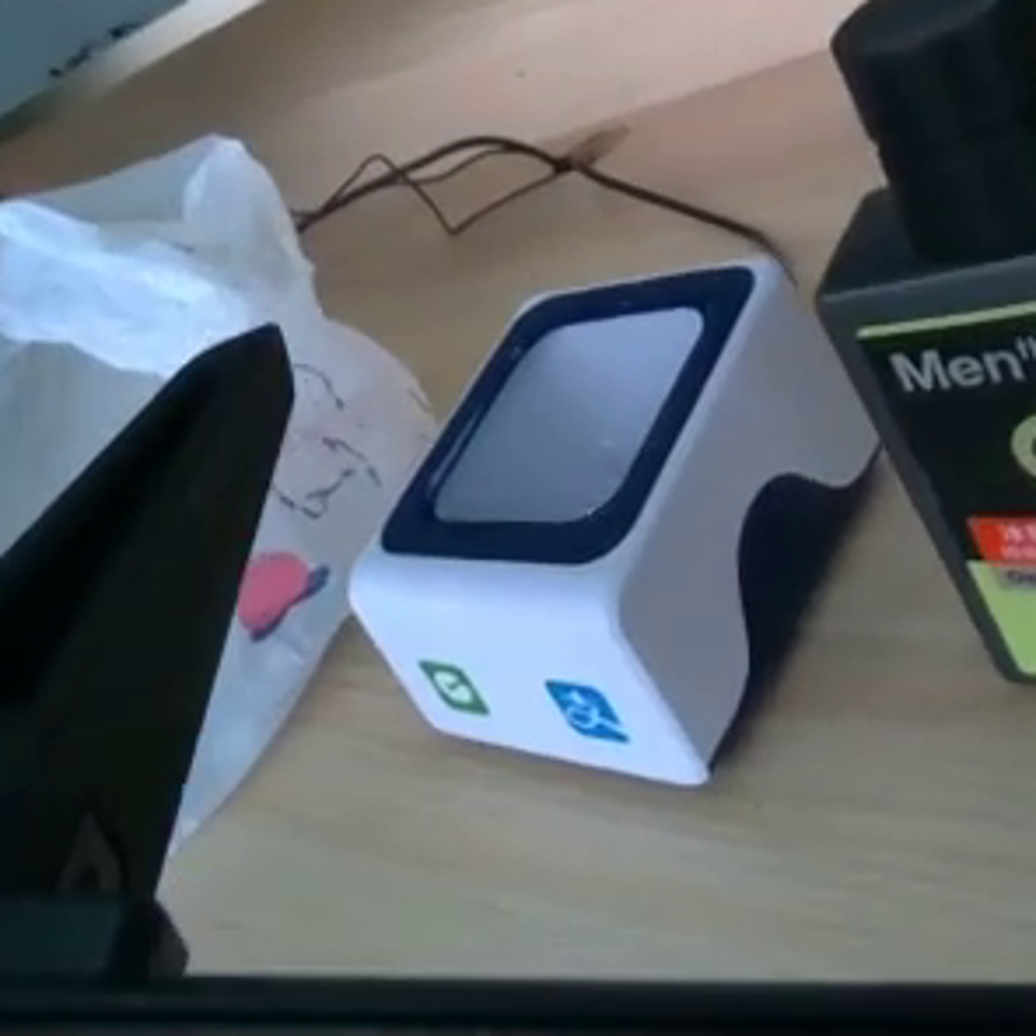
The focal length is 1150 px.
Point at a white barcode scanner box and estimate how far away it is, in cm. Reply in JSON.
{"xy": [593, 565], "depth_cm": 23.3}
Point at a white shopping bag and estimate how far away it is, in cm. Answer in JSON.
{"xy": [85, 281], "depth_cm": 45.2}
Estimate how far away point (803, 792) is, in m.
0.235
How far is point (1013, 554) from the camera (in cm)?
20.1
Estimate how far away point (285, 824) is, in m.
0.309
